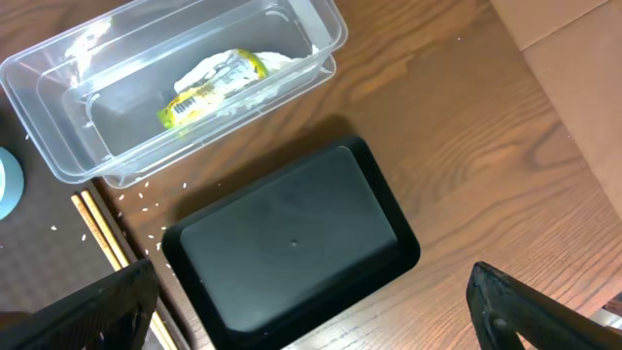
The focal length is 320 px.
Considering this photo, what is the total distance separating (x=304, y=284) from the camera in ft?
1.331

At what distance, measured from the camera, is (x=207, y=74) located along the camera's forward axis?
37.8 centimetres

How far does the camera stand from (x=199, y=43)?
408mm

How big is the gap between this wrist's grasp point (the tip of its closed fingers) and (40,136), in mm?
319

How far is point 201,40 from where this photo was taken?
408 millimetres

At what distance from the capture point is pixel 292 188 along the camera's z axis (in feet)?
1.350

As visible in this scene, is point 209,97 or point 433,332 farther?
point 433,332

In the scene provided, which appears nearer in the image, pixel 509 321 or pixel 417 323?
pixel 509 321

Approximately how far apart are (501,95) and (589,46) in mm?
176

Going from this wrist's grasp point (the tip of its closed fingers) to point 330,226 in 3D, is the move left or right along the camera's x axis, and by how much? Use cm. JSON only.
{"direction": "right", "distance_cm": 3.0}

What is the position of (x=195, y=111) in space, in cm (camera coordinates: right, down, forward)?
(-13.0, -7.2, 36.5)

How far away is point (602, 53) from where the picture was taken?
1.611ft

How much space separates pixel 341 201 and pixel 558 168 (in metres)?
0.340

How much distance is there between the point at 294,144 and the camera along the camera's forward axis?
0.418 m

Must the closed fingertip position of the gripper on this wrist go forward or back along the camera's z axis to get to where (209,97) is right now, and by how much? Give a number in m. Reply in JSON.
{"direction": "forward", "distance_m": 0.272}

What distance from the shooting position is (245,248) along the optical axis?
399 mm

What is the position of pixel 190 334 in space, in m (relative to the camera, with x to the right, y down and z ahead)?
(-0.145, 0.199, 0.385)

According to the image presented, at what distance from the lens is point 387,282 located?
40.0 cm

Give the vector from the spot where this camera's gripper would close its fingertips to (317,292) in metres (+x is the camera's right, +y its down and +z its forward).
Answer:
(0.012, 0.119, 0.312)

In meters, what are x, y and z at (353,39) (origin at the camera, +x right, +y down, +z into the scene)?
(0.063, -0.187, 0.440)

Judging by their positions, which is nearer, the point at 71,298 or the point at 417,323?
the point at 71,298

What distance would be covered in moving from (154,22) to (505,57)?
19.07 inches

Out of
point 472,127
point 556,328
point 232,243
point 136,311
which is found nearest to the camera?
point 556,328

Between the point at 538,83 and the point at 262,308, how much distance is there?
517 mm

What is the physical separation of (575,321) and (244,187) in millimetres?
367

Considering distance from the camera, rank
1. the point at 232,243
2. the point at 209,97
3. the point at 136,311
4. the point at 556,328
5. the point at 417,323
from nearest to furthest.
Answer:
the point at 556,328 < the point at 136,311 < the point at 209,97 < the point at 232,243 < the point at 417,323

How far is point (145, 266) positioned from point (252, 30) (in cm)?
39.3
